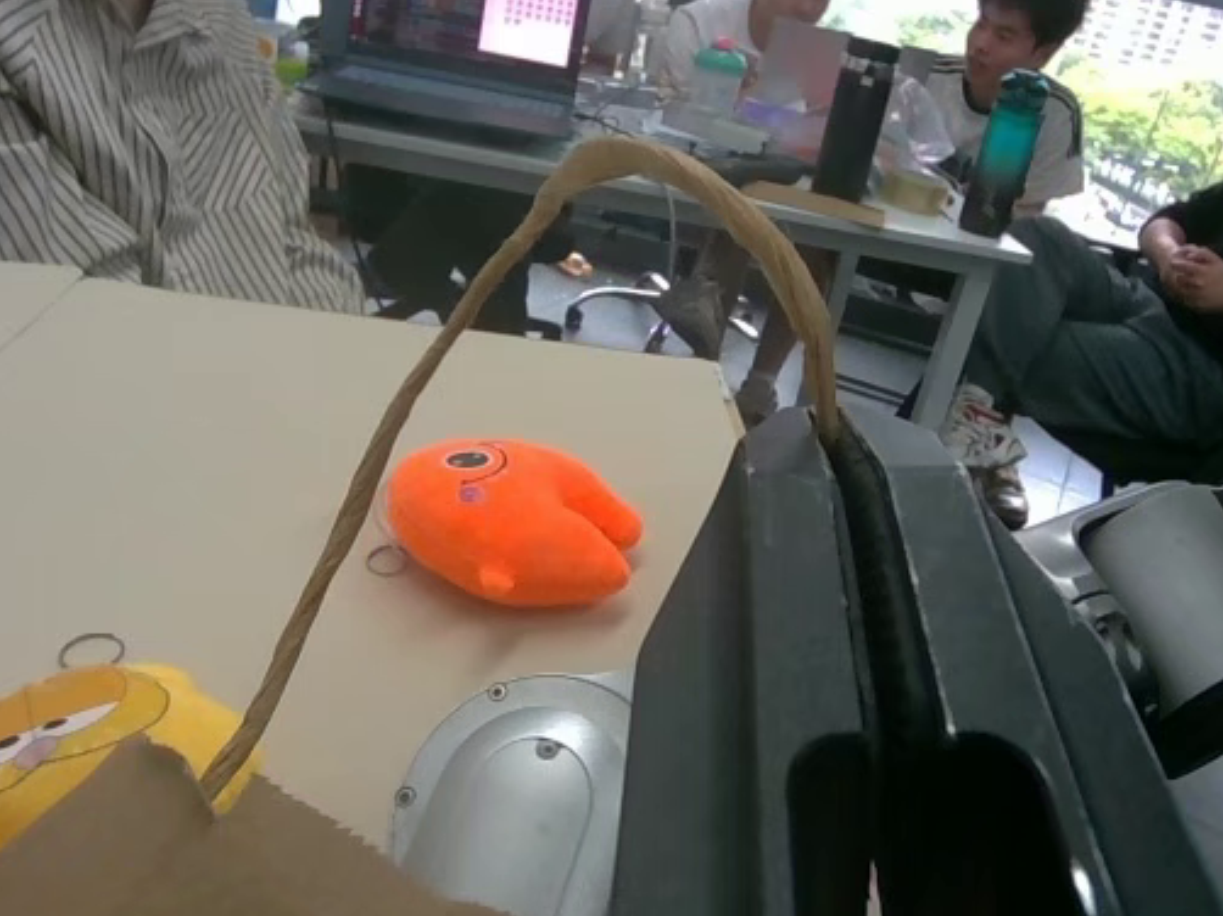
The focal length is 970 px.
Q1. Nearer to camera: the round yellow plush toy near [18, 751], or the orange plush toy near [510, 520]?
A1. I'd say the round yellow plush toy.

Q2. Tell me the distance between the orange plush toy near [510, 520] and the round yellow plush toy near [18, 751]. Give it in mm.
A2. They're about 188 millimetres apart.

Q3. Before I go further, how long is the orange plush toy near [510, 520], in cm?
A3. 11.8 centimetres end to end.

